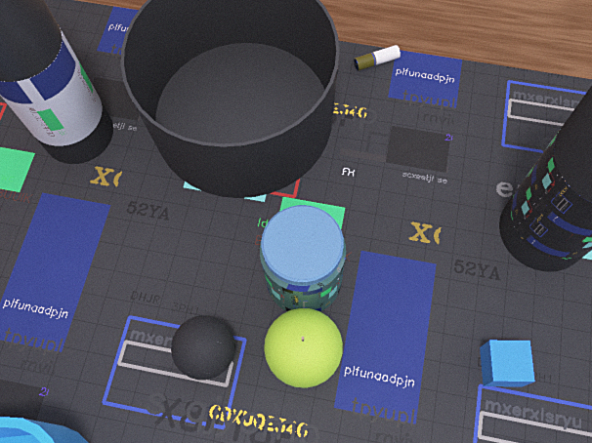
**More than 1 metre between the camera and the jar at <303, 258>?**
nope

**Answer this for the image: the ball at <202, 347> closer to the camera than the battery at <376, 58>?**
yep

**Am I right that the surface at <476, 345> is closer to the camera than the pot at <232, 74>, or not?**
yep

